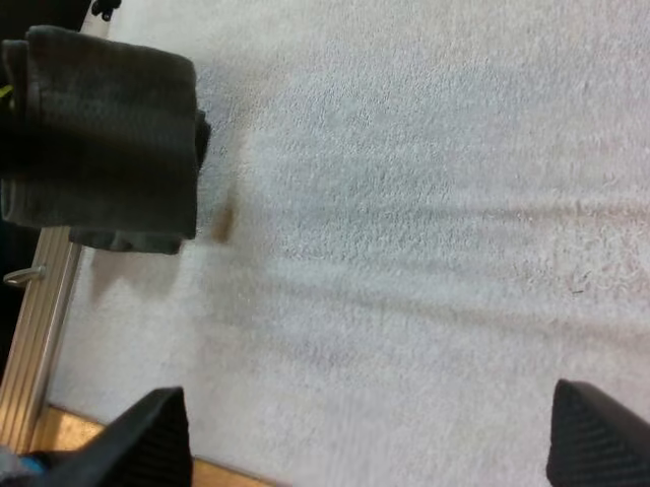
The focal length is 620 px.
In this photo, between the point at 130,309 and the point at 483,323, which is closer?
the point at 483,323

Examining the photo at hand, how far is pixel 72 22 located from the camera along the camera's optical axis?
81.6cm

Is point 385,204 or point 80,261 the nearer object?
point 385,204

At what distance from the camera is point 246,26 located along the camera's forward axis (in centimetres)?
60.5

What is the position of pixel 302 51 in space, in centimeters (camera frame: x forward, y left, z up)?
(55.0, 2.7, 17.9)

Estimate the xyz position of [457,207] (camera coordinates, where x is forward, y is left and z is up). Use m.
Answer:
(0.422, -0.085, 0.031)

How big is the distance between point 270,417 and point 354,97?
263 millimetres

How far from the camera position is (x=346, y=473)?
0.431m

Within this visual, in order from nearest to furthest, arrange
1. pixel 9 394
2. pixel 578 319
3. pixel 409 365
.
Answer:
pixel 578 319, pixel 409 365, pixel 9 394

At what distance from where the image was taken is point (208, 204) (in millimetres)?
583

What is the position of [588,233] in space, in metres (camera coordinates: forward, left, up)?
(0.366, -0.151, 0.011)

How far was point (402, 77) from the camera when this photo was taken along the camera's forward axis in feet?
1.559

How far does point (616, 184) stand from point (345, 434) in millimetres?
242

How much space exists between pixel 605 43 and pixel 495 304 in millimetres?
176

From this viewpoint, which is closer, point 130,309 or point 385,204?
point 385,204

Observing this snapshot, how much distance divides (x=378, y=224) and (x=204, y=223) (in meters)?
0.195

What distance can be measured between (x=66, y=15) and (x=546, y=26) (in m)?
0.645

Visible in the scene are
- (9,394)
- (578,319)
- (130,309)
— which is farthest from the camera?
(9,394)

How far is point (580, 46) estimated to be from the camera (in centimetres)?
39.4

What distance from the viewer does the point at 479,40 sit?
44.0 centimetres

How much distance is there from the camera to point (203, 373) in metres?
0.538

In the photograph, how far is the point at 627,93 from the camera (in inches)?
14.57

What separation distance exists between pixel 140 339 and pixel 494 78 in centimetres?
39.9
